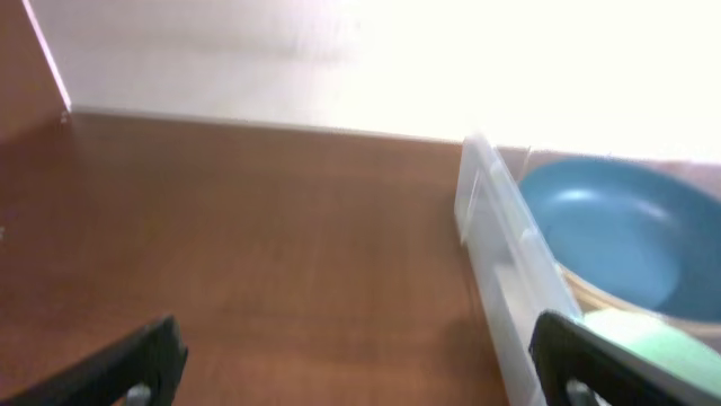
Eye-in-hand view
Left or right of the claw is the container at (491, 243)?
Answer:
My answer: right.
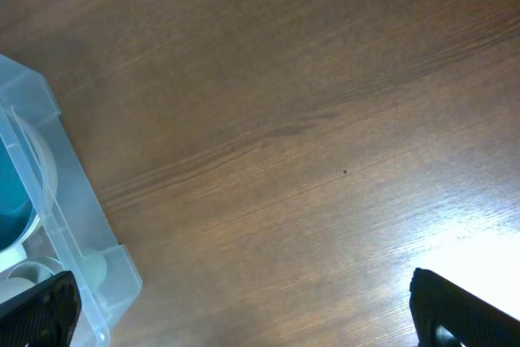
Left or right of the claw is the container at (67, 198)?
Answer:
My answer: left.
